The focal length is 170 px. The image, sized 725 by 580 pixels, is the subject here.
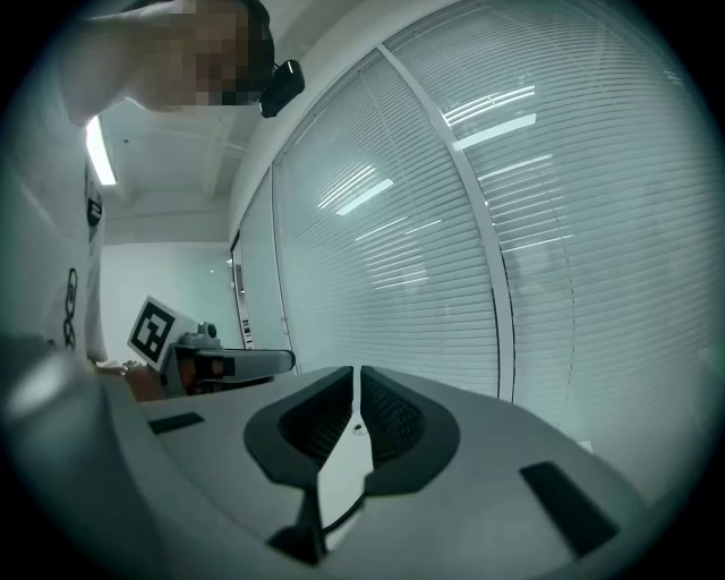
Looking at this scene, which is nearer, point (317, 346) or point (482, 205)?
point (482, 205)

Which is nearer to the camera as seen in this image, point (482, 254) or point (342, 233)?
point (482, 254)

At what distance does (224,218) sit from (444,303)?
3408 millimetres

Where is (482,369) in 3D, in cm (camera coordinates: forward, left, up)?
(37.7, -31.7, -22.1)

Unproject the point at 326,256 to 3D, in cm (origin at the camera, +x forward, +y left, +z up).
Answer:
(72.4, 15.7, 13.2)

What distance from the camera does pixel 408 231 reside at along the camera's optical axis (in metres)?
0.484

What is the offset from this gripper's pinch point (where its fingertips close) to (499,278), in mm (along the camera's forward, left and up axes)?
(207, -301, 72)

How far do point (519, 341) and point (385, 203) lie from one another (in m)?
0.538

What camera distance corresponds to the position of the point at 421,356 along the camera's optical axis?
49.2 cm

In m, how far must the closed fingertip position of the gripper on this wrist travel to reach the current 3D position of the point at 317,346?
0.799

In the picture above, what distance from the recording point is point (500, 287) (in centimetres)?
31.3

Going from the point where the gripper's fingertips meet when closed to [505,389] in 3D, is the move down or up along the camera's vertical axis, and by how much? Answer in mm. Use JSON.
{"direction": "down", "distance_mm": 193}

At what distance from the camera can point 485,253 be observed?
1.075 ft

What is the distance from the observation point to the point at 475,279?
380 millimetres

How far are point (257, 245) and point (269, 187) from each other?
1.568 feet

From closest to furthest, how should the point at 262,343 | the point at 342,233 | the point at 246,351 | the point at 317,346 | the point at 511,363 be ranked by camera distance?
1. the point at 246,351
2. the point at 511,363
3. the point at 342,233
4. the point at 317,346
5. the point at 262,343

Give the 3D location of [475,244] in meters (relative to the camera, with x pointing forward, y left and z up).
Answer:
(0.370, -0.274, 0.105)

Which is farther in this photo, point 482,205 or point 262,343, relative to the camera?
point 262,343

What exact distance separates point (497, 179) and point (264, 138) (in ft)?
6.372

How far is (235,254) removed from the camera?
2302mm

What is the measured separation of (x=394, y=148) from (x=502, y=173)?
13.48 inches

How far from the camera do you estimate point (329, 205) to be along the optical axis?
692 millimetres

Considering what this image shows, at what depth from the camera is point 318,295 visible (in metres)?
0.782

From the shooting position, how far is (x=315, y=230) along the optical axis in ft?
2.492

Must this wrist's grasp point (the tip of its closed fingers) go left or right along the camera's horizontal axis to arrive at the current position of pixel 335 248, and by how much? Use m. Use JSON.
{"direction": "left", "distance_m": 0.105}

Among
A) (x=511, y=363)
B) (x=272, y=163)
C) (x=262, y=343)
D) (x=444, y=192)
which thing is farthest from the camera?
(x=262, y=343)

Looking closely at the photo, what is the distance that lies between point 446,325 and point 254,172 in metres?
2.015
